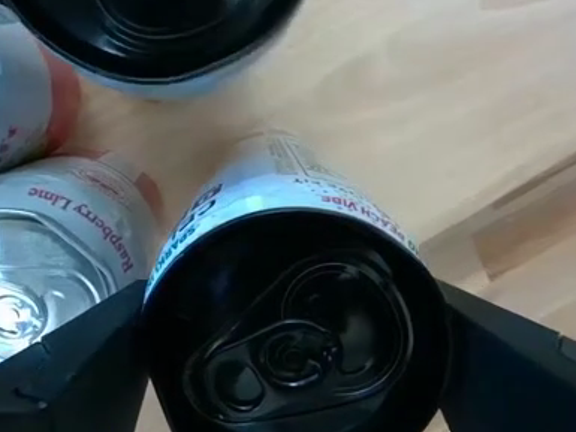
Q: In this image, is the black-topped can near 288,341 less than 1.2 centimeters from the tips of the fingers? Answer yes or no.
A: No
